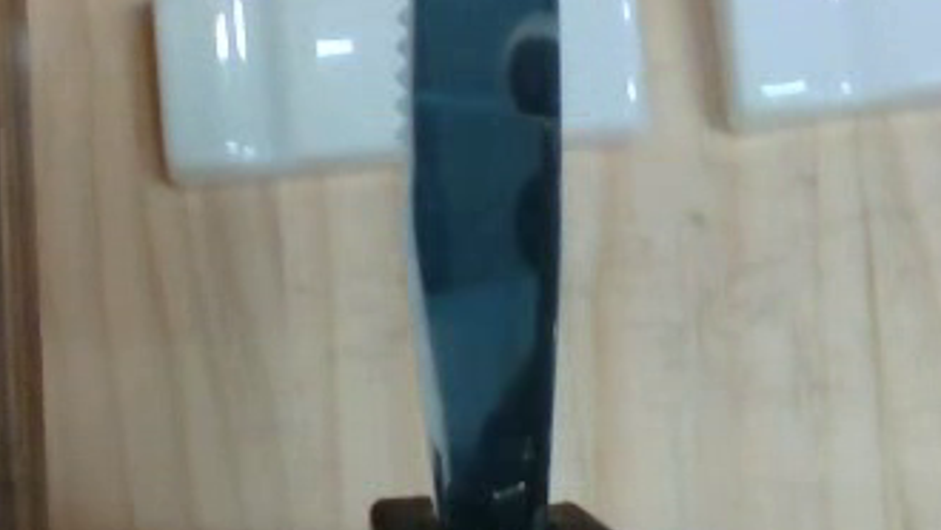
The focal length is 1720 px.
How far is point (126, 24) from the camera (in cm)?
39.3
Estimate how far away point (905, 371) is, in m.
0.36
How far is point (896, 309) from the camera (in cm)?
36.2
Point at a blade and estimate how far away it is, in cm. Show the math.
Pixel: (489, 18)
Opposite edges: (414, 236), (557, 236)
Span in the image = 557 − 414 = 143 px
True span ≈ 1.4 cm
Distance = focal length × true span ÷ span in the image = 1720 × 1.4 ÷ 143 = 16.8 cm
